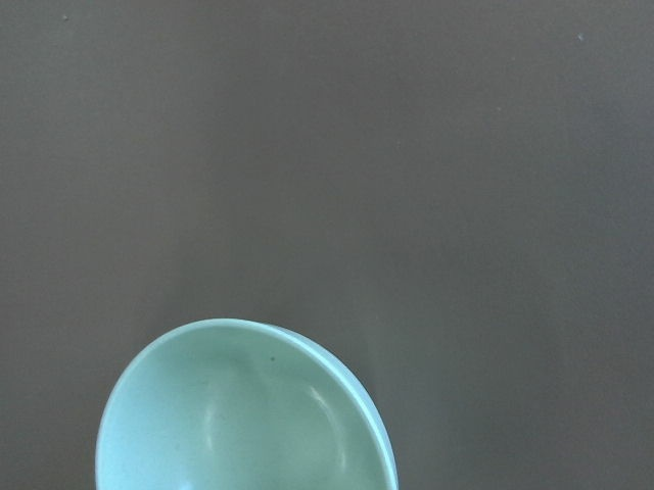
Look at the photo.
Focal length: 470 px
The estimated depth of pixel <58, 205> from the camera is 11.3 in.
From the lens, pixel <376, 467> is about 7.8 in away.
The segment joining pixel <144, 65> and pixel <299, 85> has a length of 3.9 in.
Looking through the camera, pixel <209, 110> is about 10.0 in away.
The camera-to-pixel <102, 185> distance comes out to 10.9 in.
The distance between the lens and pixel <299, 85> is 9.4 in.
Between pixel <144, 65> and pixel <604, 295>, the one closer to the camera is pixel <604, 295>.
